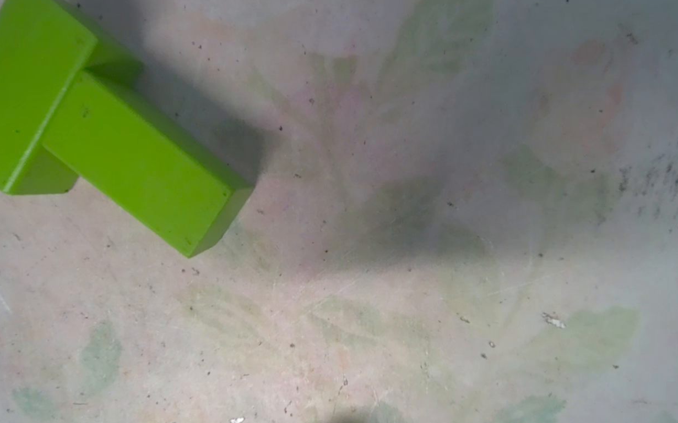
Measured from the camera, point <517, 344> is 7 inches away.
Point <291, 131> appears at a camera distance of 6 inches.
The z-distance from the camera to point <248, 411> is 7 inches.
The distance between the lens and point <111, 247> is 6 inches.
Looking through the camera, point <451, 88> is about 6 inches away.
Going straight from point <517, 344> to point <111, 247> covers 7 inches.
